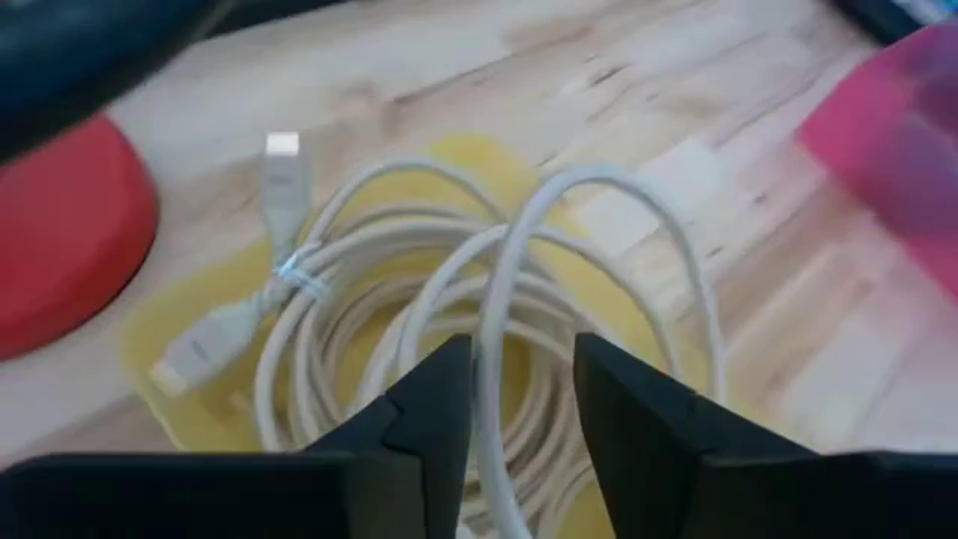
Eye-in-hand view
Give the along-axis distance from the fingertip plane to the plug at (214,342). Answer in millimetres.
74 millimetres
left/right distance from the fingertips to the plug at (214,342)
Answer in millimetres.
117 millimetres to the left
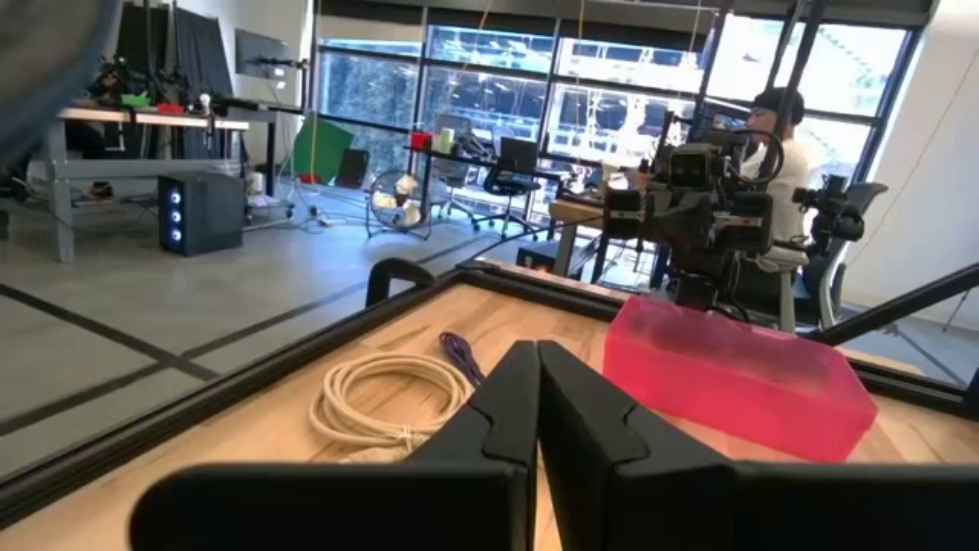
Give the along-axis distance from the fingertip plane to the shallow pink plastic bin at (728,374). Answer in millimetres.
326 millimetres
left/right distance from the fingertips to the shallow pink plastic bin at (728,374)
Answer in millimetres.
219 millimetres to the right
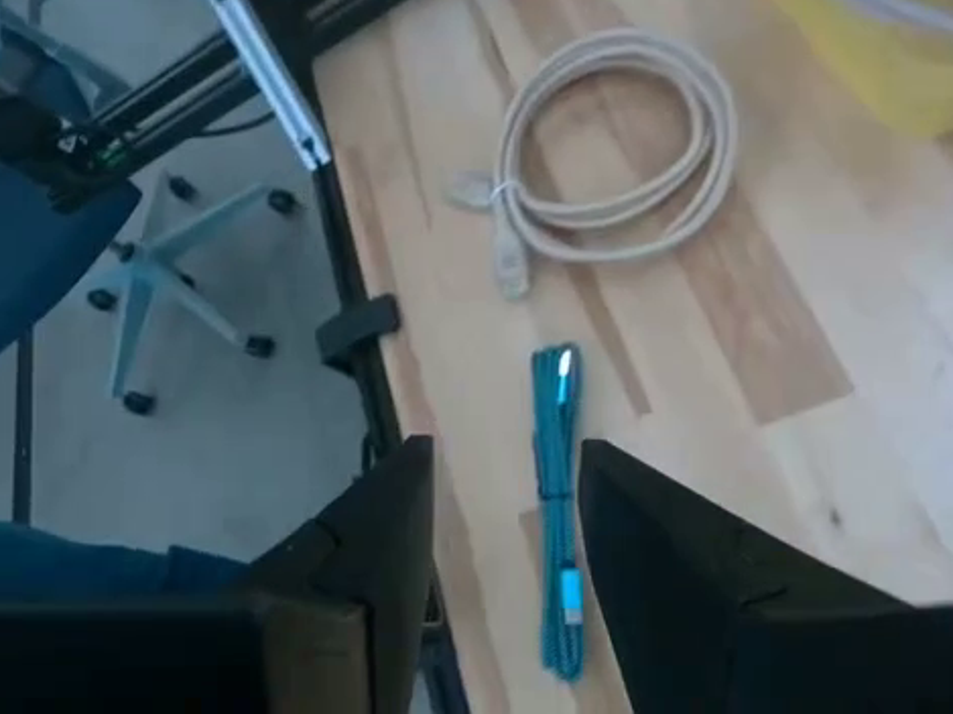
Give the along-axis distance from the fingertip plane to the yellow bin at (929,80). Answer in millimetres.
227 millimetres
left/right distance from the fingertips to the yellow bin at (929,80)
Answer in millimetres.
210 millimetres to the right
